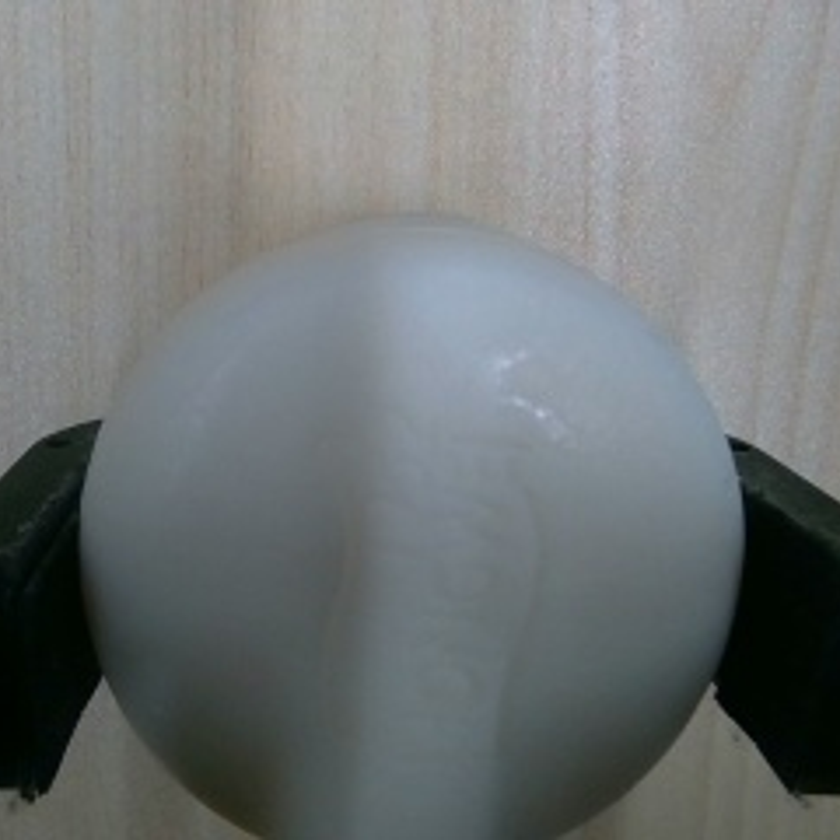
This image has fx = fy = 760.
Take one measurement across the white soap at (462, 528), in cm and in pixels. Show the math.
Real size ~ 6.3 cm
Endpoints: (85, 528), (740, 528)
Size in pixels = 740 - 85 = 655 px
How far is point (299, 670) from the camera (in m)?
0.067
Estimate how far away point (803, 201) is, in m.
0.098
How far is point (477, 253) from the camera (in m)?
0.068
